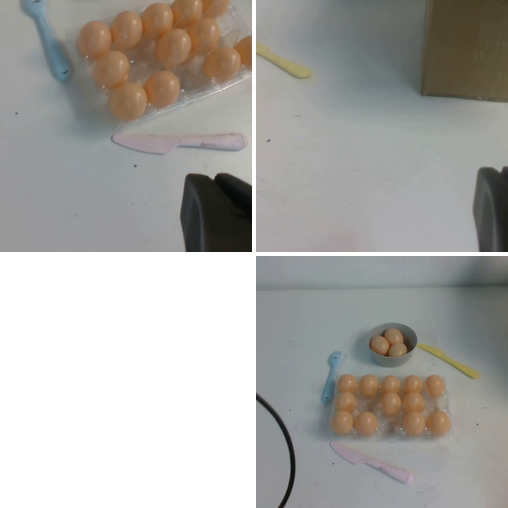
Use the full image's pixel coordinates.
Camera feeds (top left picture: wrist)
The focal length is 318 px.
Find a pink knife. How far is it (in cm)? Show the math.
Location: (175, 141)
Endpoints: (116, 143), (247, 143)
Size in the image = 247 - 116 = 131 px
Real size ≈ 16.6 cm
Distance = focal length * real size / size in the image = 318 * 16.6 / 131 = 40.3 cm
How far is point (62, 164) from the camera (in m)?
0.392
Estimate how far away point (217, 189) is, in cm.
9.8
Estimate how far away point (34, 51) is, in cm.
45.1
